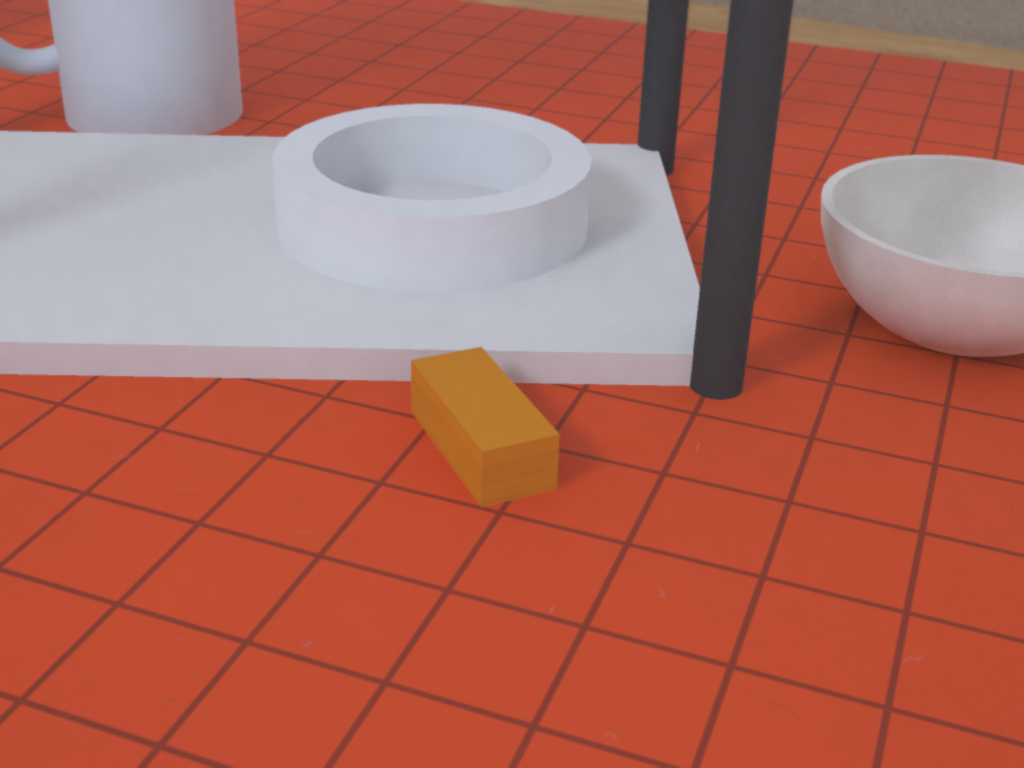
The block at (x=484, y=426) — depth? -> 31.8 cm.
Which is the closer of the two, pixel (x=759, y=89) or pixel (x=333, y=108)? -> Pixel (x=759, y=89).
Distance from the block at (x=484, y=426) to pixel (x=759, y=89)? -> 10.4 cm.
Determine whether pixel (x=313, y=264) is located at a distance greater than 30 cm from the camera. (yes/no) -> Yes.
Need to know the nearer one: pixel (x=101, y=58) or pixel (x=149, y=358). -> Pixel (x=149, y=358).
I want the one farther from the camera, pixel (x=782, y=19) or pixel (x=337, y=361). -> Pixel (x=337, y=361).
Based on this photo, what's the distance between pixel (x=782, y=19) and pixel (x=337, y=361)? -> 14.6 cm.
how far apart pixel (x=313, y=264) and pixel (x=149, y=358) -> 6.3 cm.
